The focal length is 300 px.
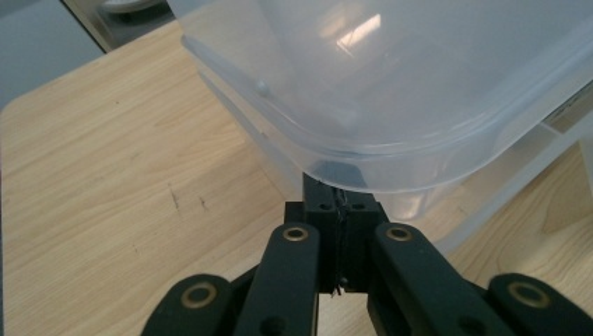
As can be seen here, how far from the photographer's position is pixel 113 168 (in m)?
0.295

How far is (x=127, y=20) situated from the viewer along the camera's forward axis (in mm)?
1683

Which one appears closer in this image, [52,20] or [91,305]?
[91,305]

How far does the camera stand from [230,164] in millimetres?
273

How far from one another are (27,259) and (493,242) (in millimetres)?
365

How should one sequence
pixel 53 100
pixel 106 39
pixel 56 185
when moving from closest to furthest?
1. pixel 56 185
2. pixel 53 100
3. pixel 106 39

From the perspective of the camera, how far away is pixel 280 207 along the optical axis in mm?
240

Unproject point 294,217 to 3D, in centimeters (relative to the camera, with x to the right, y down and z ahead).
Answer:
(-0.1, 1.5, 9.2)

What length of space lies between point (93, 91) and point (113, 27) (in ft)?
5.421

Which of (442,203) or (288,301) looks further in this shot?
(442,203)

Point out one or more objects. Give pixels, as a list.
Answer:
- domed lid [392, 84]

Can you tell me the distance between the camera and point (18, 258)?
0.847ft

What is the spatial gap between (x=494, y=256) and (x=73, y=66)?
4.901 feet

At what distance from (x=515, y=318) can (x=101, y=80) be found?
0.452m

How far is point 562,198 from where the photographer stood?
20.7 centimetres

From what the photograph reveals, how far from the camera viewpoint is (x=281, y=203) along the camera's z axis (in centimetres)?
24.2

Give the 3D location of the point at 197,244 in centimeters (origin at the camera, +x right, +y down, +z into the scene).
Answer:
(-7.7, 6.0, 23.7)

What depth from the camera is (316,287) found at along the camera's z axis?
0.059 m
